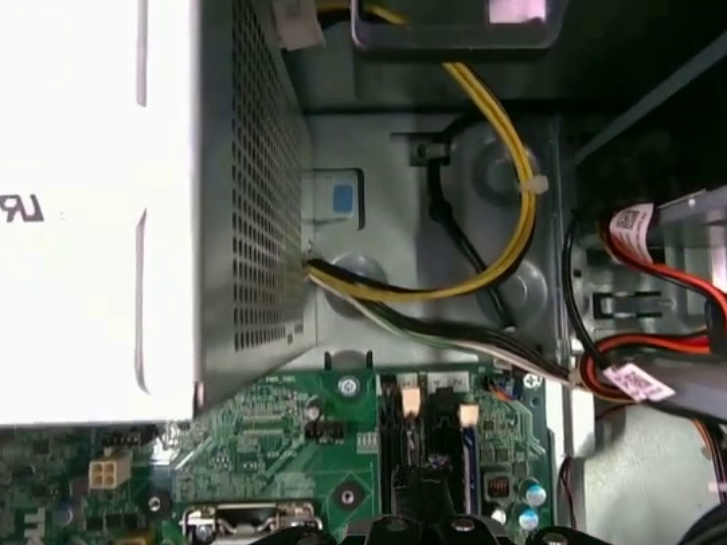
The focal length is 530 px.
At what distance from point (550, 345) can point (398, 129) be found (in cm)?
11.3

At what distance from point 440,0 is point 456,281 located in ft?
0.501

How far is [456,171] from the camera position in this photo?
22.9 centimetres

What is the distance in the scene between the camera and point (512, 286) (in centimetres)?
22.4

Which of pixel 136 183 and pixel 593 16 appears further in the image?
pixel 593 16

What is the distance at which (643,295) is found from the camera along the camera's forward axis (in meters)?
0.217

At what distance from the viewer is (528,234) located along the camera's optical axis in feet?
0.520

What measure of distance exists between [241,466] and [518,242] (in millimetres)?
137

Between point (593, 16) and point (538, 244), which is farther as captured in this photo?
point (538, 244)

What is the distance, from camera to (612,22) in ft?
0.504

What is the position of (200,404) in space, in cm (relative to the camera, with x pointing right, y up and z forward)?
(-2.2, -1.8, 7.3)

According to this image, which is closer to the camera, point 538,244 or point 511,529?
point 511,529

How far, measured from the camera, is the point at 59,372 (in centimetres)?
7.2

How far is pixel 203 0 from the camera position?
0.078m

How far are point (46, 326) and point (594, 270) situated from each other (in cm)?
20.2

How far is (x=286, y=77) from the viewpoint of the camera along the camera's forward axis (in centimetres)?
16.0

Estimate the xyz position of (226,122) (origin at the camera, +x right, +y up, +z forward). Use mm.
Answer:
(-23, 25, 90)
